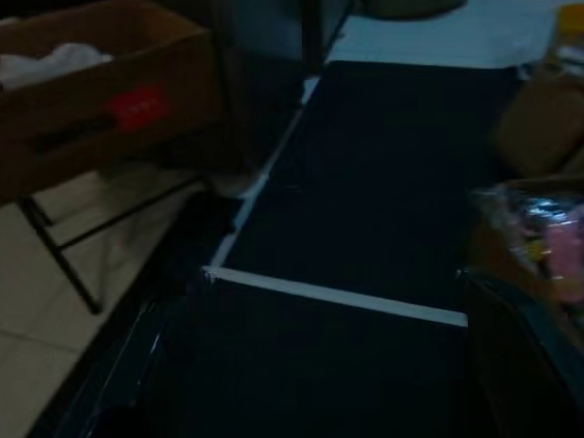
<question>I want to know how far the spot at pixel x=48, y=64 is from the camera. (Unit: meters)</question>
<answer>0.833 meters</answer>
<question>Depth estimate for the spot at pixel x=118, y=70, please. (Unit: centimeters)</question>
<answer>75.3 centimeters</answer>
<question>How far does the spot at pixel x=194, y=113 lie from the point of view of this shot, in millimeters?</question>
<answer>894 millimeters</answer>
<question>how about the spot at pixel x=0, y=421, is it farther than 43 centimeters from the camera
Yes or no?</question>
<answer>yes</answer>
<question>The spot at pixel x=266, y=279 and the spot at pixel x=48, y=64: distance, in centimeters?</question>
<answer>65.9 centimeters</answer>
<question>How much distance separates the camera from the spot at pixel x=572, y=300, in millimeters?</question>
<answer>593 millimeters</answer>
